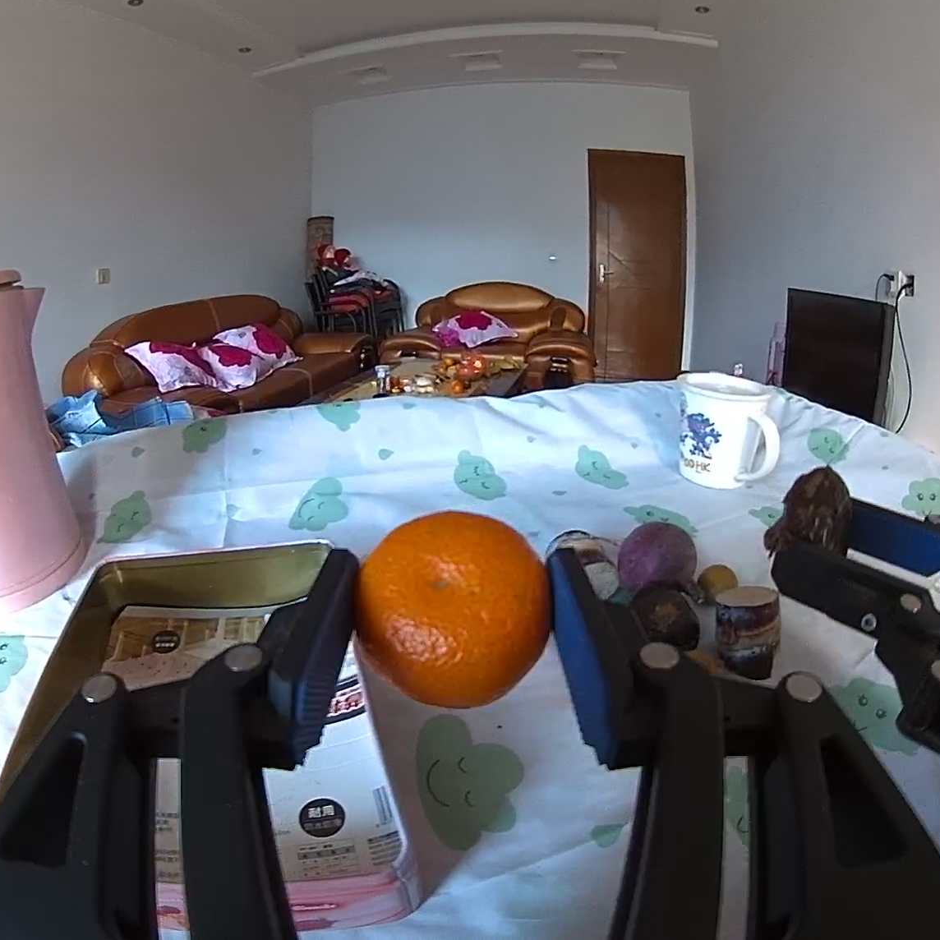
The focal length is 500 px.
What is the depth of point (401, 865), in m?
0.100
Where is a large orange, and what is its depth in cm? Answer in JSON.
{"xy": [454, 611], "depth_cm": 9.7}
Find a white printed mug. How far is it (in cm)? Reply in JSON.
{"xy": [723, 411], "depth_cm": 40.9}
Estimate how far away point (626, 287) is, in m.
4.036
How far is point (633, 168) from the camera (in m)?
3.710
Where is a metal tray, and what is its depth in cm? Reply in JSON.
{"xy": [244, 574], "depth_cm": 26.8}
